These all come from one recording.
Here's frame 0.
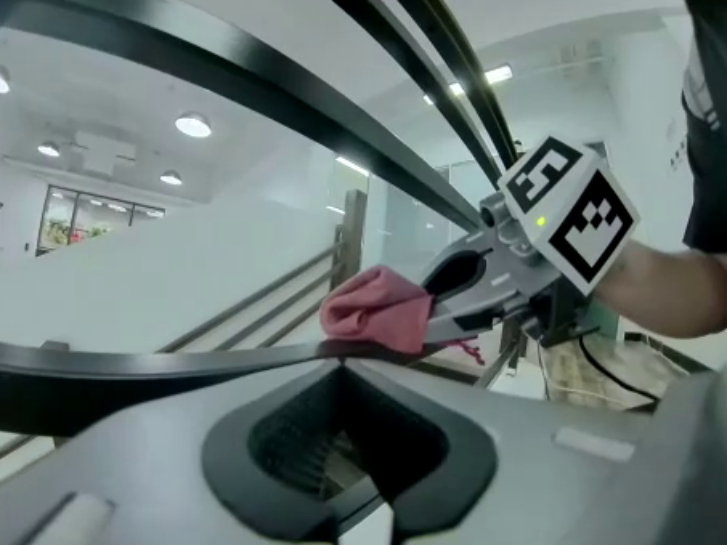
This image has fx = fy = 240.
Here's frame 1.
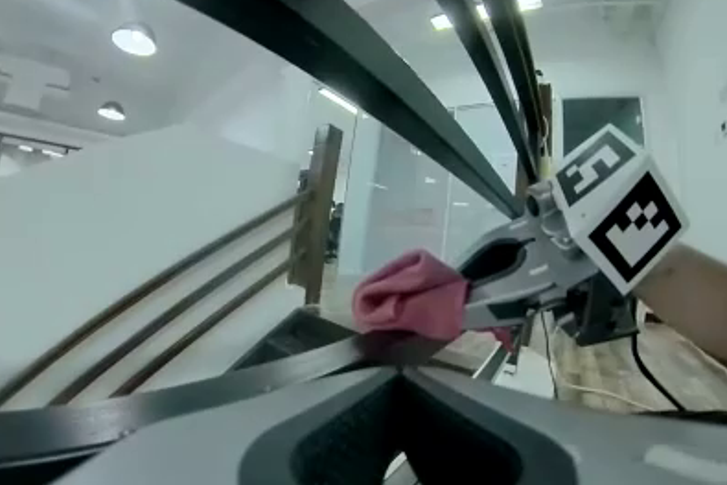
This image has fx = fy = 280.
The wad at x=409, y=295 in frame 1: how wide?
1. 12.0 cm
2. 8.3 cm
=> 2
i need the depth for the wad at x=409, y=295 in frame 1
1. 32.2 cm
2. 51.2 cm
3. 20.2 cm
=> 3
